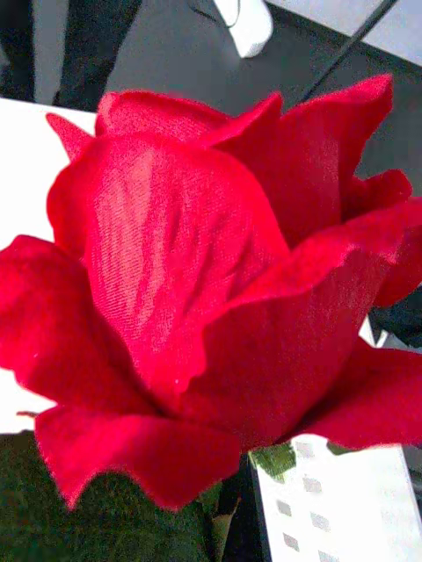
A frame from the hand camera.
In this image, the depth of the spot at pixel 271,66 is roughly 1.705 metres.
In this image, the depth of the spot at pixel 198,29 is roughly 1.577 metres.
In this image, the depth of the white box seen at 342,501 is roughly 0.232 metres.
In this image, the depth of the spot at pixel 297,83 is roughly 1.749 metres.
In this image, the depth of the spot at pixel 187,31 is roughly 1.547 metres.
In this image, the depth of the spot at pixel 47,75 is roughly 1.180 metres.
